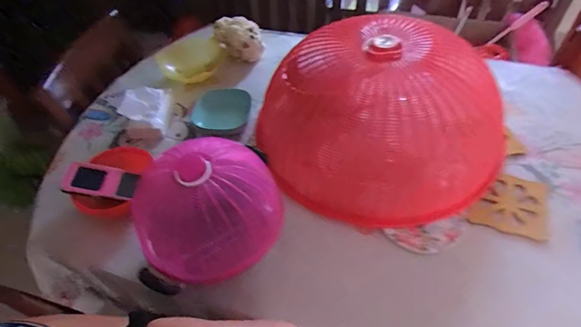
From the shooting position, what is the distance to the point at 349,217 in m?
0.786

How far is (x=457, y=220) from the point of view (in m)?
0.745

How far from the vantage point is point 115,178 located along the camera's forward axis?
2.679 ft

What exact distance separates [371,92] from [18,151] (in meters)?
1.031

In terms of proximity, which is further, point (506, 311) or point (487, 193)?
point (487, 193)

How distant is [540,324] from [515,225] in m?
0.193

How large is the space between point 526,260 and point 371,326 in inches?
11.70

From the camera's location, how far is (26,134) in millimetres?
1058

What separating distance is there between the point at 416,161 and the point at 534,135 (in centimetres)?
36.0

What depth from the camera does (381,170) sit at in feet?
2.513

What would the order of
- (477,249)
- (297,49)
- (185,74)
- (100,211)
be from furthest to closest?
(185,74) > (297,49) > (100,211) > (477,249)

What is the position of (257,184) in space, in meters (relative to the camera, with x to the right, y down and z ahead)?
(-0.058, 0.037, 0.663)

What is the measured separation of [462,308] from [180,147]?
554 millimetres

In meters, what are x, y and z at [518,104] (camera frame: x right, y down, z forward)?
(0.578, -0.150, 0.969)

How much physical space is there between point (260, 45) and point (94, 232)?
686 millimetres

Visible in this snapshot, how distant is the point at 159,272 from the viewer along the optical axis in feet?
2.099

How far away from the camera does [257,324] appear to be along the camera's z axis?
382 millimetres

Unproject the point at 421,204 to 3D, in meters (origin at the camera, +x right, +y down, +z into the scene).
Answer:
(0.267, 0.083, 0.780)

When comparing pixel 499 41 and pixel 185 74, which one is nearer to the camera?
pixel 185 74

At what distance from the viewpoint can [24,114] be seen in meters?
0.989

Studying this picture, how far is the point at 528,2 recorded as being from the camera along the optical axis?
1.397 m

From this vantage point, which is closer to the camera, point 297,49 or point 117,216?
point 117,216

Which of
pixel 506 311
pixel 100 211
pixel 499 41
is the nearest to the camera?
pixel 506 311
